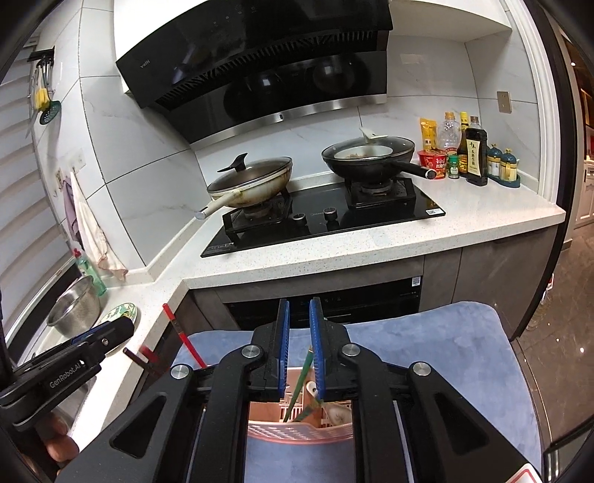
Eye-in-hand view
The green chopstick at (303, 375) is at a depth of 21.3 centimeters.
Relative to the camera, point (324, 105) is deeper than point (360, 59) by 19.4 centimeters.
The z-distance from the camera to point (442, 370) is 27.6 centimeters.
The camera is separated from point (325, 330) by 9.3 centimeters.
